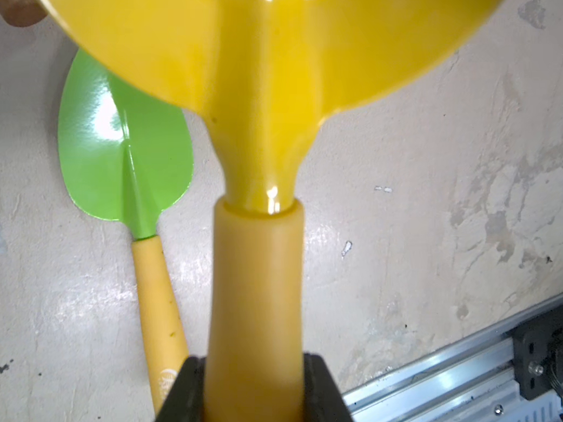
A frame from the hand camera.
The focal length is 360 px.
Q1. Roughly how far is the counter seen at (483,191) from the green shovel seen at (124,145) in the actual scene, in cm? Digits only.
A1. 28.4

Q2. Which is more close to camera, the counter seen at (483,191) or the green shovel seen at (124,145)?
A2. green shovel

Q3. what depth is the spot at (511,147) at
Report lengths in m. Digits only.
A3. 0.319

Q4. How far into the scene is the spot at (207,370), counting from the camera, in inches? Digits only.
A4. 2.8

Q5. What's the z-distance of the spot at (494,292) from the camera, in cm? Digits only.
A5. 34.7

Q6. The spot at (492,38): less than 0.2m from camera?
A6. no

